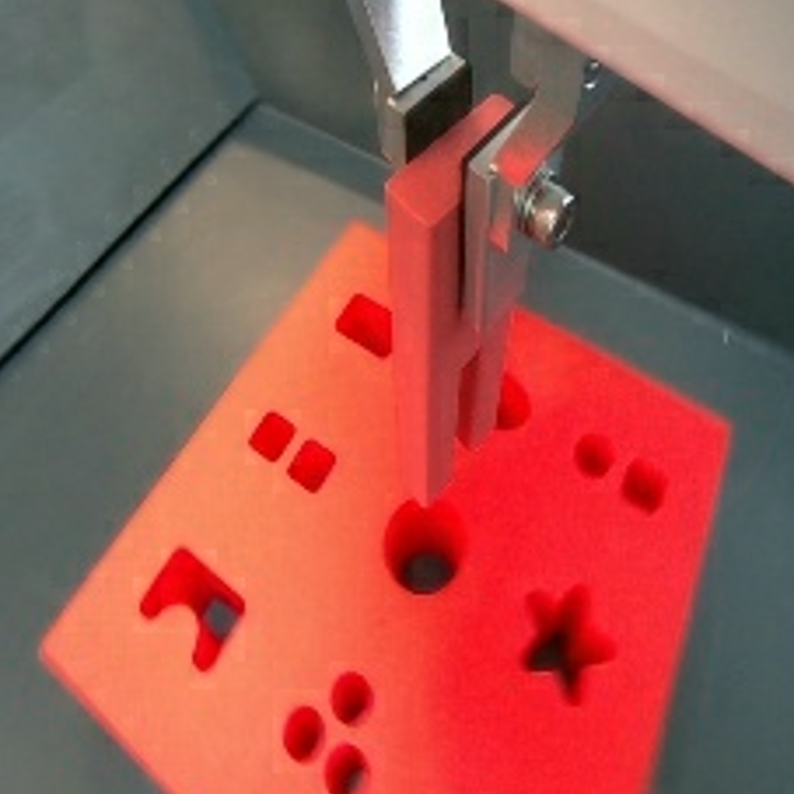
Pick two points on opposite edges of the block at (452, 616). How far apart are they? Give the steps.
Physical span ≈ 23.1 cm
Opposite edges: (172, 461), (659, 731)
Apparent span = √((659 − 172)² + (731 − 461)²) = 557 px
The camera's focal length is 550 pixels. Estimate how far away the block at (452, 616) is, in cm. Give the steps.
Distance = focal length × physical span ÷ apparent span = 550 × 23.1 ÷ 557 = 22.8 cm
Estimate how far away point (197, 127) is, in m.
0.44
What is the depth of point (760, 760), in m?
0.25
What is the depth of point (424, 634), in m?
0.23
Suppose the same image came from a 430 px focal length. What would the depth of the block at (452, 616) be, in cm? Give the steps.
Distance = focal length × physical span ÷ apparent span = 430 × 23.1 ÷ 557 = 17.8 cm
